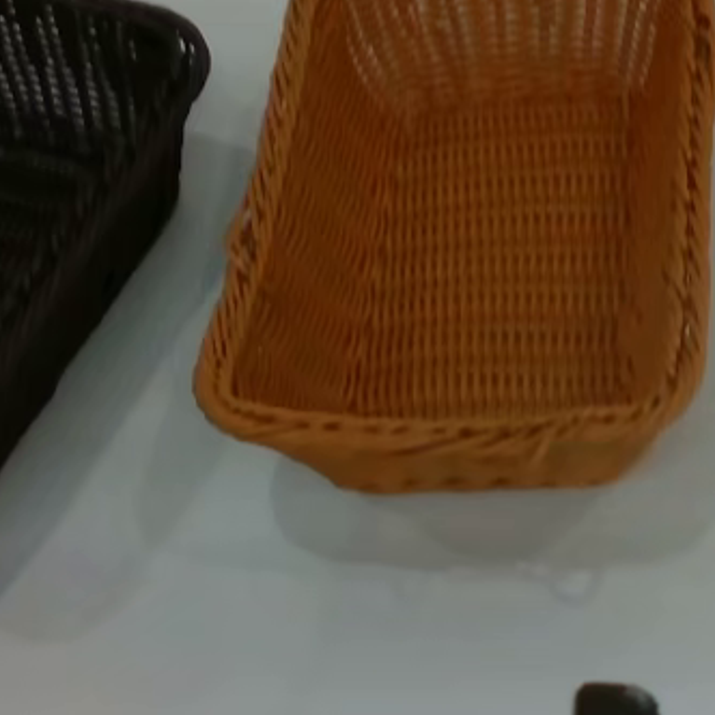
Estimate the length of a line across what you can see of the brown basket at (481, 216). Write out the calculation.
Real size ≈ 19.4 cm
Opposite edges: (252, 177), (709, 215)
Apparent size = √((709 − 252)² + (215 − 177)²) = 459 px
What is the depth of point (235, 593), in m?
0.550
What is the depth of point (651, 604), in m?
0.514
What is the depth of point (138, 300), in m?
0.650
